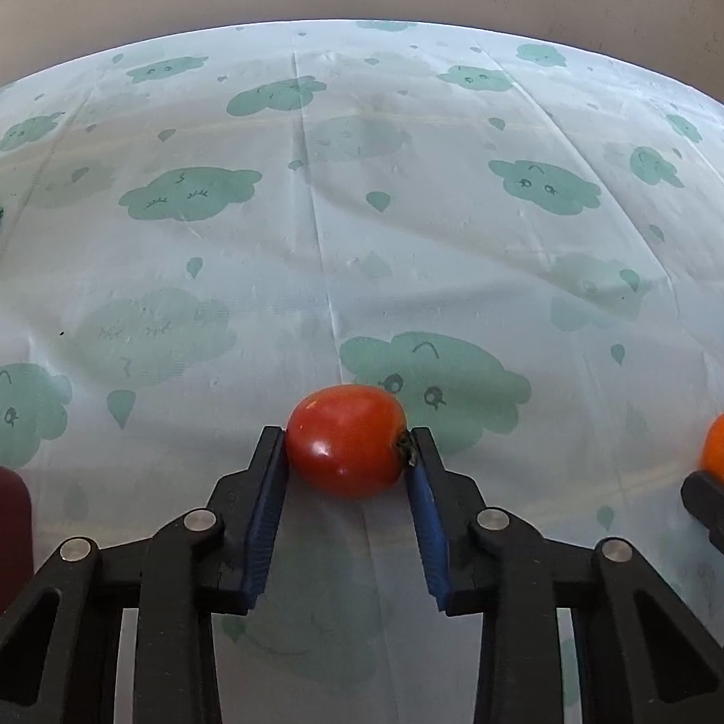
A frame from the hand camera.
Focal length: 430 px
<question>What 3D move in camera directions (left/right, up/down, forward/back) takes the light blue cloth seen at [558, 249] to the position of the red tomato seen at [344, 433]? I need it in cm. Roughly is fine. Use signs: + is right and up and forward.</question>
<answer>(-10, -6, -8)</answer>
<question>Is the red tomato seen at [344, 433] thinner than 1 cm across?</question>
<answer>No</answer>
